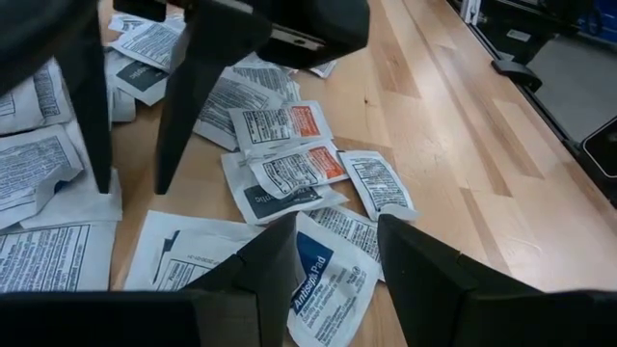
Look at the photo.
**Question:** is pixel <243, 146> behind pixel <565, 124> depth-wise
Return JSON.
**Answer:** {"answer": false}

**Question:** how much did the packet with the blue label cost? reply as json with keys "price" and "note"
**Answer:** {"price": null, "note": "can't tell the price from a photo"}

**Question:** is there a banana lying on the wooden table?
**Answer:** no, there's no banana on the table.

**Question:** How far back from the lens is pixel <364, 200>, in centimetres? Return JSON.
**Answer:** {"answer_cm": 16.7}

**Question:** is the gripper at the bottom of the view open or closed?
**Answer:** it's open

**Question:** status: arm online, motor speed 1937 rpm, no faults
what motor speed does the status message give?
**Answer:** 1937 rpm

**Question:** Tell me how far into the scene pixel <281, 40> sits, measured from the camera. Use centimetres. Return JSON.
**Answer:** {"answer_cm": 14.9}

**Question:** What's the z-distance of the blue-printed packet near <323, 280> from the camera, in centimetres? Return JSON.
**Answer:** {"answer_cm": 13.0}

